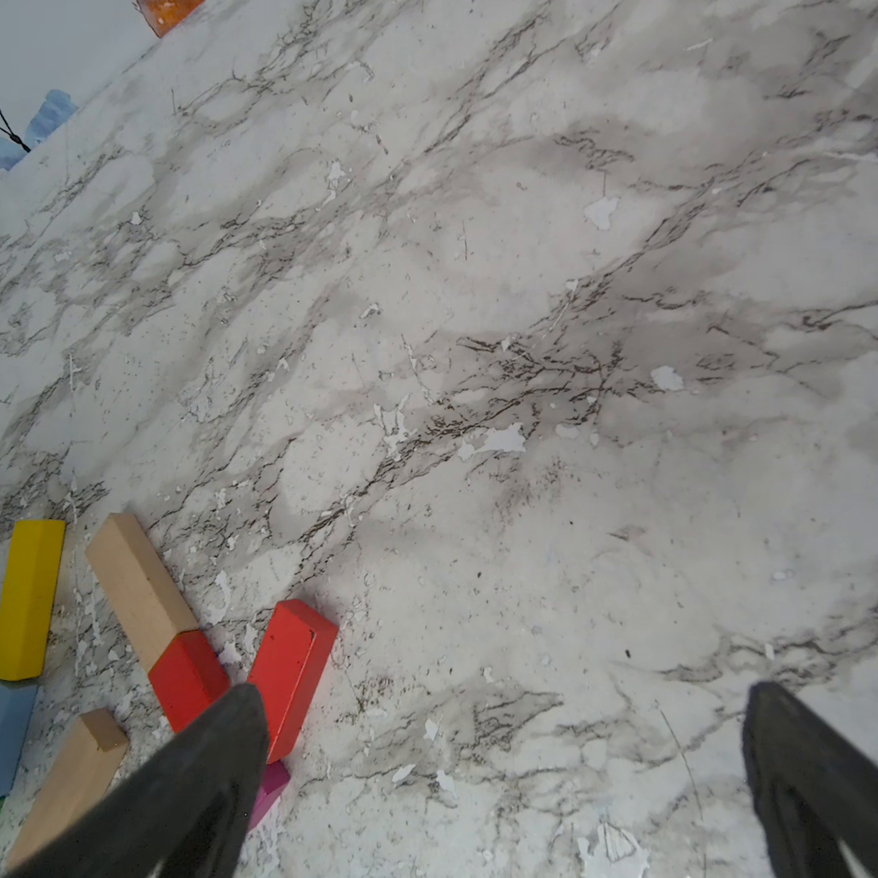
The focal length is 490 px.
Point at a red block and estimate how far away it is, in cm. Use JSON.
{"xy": [300, 635], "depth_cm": 22.7}
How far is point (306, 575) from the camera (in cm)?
25.0
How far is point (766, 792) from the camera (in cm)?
9.2
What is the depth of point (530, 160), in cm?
24.5
